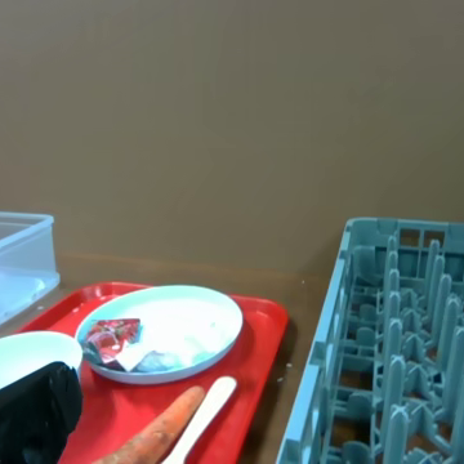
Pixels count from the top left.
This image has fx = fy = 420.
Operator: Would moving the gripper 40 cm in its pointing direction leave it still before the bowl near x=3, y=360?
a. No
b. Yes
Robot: a
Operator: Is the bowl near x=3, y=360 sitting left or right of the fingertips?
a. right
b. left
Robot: b
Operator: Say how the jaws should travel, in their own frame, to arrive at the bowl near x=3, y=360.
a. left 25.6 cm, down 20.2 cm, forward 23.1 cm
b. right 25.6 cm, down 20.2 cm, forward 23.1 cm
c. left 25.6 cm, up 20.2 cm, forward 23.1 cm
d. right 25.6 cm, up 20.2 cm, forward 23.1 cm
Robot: a
